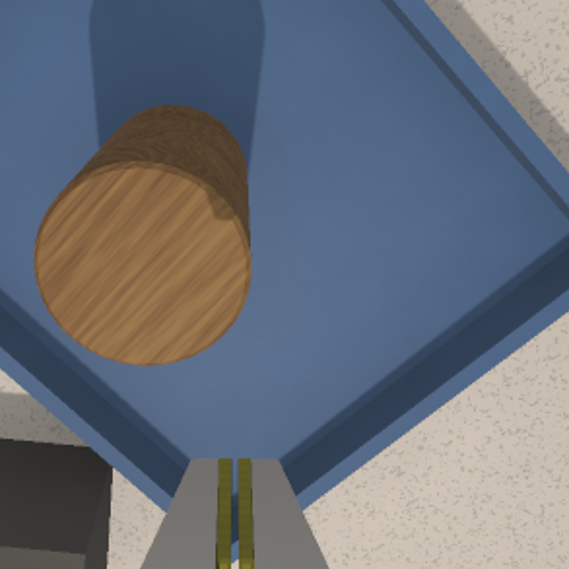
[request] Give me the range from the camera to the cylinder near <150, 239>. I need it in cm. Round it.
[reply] Roughly 16 cm from the viewpoint.
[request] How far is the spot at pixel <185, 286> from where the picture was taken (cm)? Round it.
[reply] Approximately 17 cm.
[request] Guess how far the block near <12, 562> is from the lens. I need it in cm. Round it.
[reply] About 24 cm from the camera.
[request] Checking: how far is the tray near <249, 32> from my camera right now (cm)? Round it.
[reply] Roughly 23 cm.
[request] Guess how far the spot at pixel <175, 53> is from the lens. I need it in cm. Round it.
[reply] I'd say 23 cm.
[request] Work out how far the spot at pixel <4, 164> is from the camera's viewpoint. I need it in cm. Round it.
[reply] Approximately 24 cm.
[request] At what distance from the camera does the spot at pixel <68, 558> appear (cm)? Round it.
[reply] It's 24 cm away.
